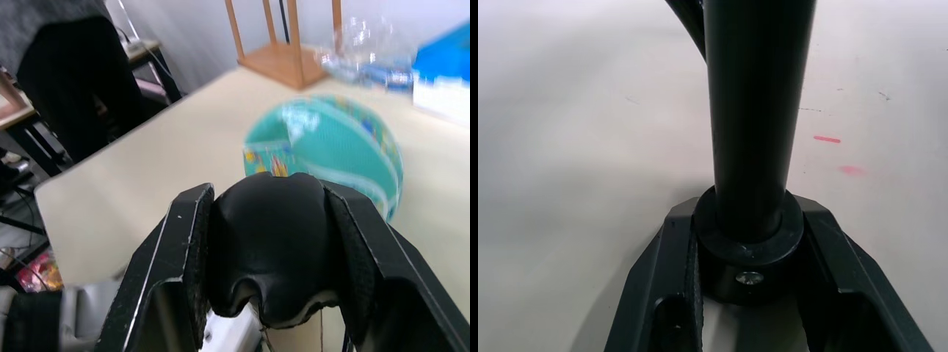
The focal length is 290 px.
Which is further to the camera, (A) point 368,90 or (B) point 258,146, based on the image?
(A) point 368,90

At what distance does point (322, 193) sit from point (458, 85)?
462mm

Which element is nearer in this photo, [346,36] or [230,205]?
[230,205]

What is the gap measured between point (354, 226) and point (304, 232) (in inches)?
0.45

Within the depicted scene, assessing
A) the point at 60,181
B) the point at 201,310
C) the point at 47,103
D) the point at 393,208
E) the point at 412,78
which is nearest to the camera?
the point at 201,310

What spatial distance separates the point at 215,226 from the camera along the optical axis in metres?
0.078

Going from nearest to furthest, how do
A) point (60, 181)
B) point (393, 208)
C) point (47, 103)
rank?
1. point (393, 208)
2. point (60, 181)
3. point (47, 103)

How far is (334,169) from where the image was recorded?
0.929 ft

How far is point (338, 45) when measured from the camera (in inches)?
24.63

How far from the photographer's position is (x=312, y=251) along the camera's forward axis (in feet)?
0.219

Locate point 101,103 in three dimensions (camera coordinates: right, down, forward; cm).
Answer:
(-47.4, -24.9, 101.4)

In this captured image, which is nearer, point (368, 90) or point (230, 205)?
point (230, 205)

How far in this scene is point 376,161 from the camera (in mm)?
262

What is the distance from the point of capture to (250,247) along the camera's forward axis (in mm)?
68

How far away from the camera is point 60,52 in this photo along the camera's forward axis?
2.750 ft

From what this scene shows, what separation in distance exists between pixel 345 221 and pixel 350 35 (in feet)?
2.099

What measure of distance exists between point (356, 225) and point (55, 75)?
101.5cm

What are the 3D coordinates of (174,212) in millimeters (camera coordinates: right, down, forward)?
(-15, 10, 71)

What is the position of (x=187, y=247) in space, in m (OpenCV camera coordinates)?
(-0.010, 0.016, 0.061)

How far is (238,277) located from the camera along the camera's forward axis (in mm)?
65

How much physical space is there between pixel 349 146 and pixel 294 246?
22.5 centimetres

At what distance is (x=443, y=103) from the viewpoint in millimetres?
442

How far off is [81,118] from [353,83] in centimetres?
80.9
